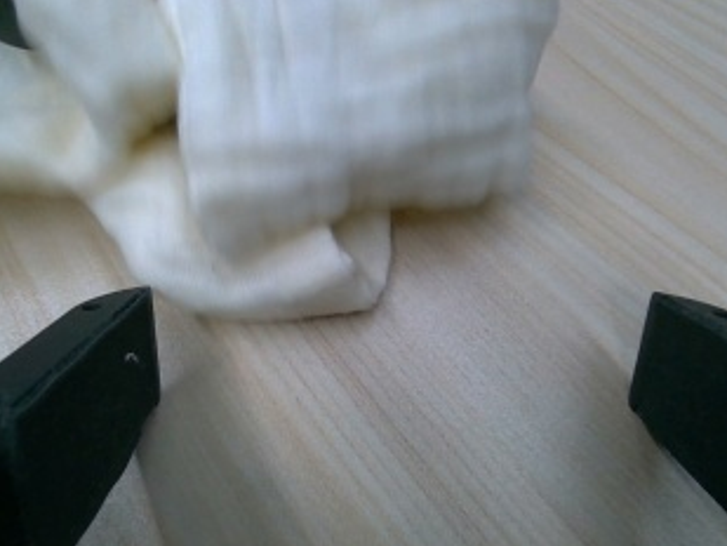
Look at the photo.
Which is closer: the spot at pixel [267, 356], the spot at pixel [619, 97]?
The spot at pixel [267, 356].
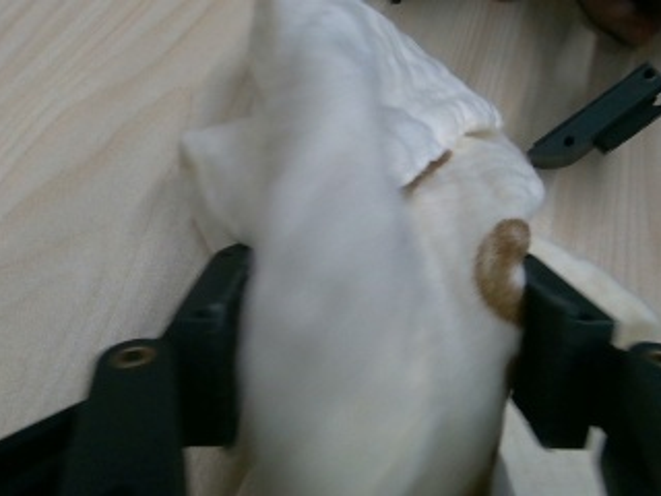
Which is closer: the spot at pixel [124, 81], the spot at pixel [428, 224]?
The spot at pixel [428, 224].
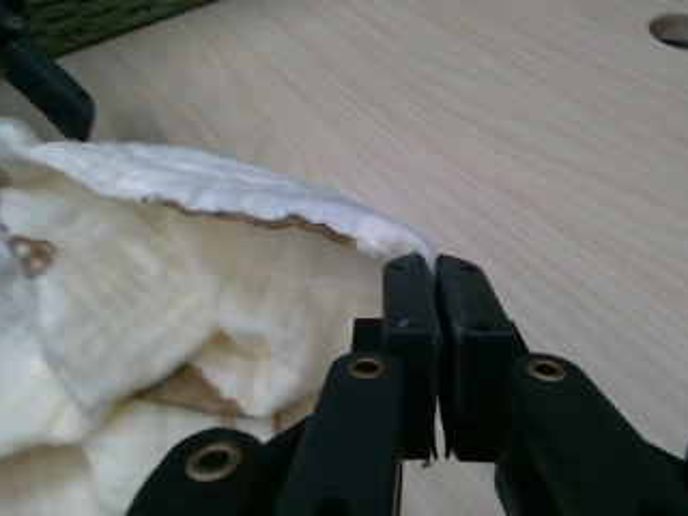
Which is closer: the spot at pixel [592, 76], the spot at pixel [428, 284]?
The spot at pixel [428, 284].
